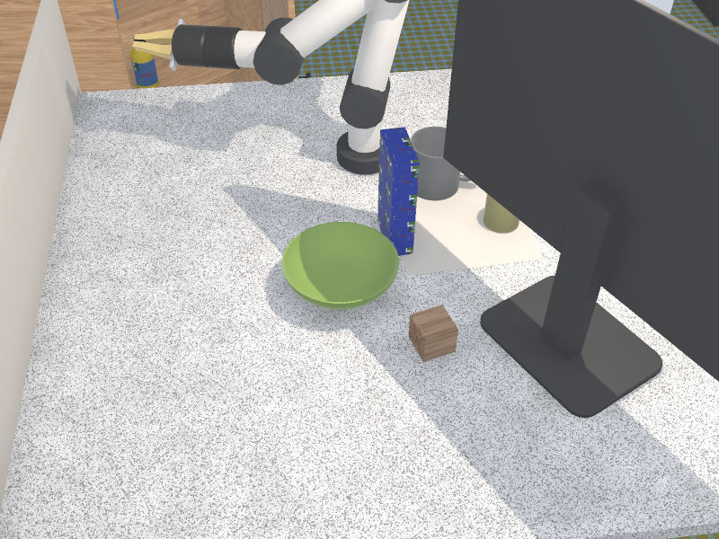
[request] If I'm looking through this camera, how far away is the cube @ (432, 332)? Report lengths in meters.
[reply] 1.15 meters
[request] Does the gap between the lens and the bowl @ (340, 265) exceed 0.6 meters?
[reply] Yes
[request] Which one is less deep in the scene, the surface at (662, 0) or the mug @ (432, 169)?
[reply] The mug @ (432, 169)
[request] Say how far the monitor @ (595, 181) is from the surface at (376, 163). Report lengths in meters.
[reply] 0.51 meters
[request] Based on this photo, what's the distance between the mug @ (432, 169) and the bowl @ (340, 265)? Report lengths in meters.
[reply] 0.23 meters
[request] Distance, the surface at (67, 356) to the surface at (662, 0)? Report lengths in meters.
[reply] 2.52 meters
